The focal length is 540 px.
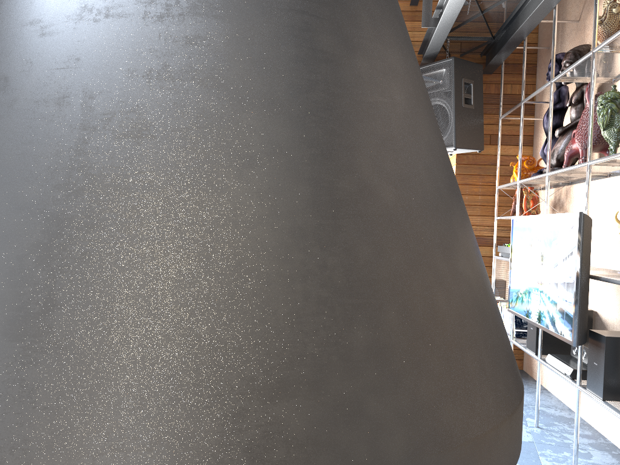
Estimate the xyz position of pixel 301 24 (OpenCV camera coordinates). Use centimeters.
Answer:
(-1, -27, 69)

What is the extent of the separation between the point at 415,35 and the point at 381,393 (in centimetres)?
465

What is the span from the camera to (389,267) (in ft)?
2.09

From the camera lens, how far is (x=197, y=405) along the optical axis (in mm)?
507

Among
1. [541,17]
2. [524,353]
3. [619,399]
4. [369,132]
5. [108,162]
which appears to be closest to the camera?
[108,162]

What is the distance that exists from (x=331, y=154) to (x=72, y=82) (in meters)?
0.31

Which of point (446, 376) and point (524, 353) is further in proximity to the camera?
point (524, 353)

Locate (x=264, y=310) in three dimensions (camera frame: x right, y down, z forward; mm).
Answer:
(-46, 81, 553)

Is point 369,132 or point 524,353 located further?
point 524,353

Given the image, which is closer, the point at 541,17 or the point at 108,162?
the point at 108,162

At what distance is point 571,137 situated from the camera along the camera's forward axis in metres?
3.37

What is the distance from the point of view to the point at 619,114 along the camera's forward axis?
252 cm

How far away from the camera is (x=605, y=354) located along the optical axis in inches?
98.5

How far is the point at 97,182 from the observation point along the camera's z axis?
1.88 ft

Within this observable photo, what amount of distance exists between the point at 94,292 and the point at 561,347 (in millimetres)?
3450

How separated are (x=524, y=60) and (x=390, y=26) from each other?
3.45 m

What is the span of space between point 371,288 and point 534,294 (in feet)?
9.13

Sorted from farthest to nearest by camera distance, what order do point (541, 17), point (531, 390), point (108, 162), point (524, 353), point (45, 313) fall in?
1. point (524, 353)
2. point (531, 390)
3. point (541, 17)
4. point (108, 162)
5. point (45, 313)

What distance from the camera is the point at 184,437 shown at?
50 centimetres

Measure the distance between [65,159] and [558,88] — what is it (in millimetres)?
3779

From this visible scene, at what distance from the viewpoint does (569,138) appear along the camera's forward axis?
3.37 m

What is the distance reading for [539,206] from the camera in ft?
13.4

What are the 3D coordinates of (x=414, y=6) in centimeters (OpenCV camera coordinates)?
(92, -198, 473)
